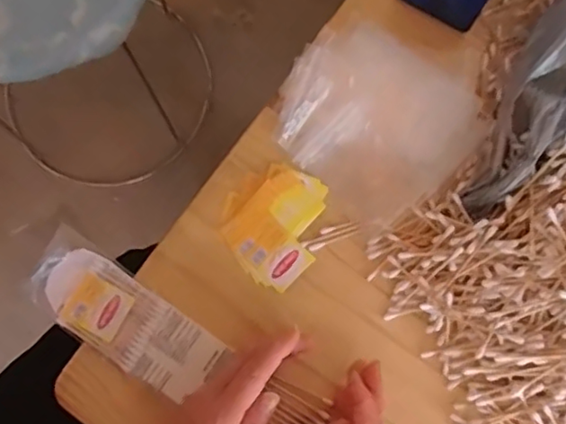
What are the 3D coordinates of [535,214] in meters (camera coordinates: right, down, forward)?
(0.181, 0.002, 0.443)

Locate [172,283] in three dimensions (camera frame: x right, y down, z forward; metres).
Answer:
(-0.090, 0.058, 0.490)

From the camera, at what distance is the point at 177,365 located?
1.538 ft

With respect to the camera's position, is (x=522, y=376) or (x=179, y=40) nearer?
(x=522, y=376)

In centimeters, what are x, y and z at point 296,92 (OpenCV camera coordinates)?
(1.1, -9.6, 49.6)

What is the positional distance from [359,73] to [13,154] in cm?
70.9

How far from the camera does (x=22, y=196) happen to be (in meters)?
0.989

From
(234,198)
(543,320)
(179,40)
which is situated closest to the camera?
(543,320)

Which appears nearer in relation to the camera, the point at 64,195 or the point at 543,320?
the point at 543,320

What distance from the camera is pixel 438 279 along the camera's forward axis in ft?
1.536

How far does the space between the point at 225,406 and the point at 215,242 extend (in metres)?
0.135

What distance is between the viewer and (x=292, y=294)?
48.4cm

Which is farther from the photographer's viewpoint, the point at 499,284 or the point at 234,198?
the point at 234,198

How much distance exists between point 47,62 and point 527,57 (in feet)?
1.432

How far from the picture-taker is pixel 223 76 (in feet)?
3.365

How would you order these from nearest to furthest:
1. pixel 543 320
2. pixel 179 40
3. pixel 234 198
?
pixel 543 320
pixel 234 198
pixel 179 40

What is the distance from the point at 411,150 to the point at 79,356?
0.304m

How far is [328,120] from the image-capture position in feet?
1.605

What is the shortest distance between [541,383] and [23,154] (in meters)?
0.843

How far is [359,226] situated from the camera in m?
0.486

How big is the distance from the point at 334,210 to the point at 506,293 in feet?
0.464

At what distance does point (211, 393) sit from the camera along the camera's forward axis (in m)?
0.418

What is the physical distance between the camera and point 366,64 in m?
0.492
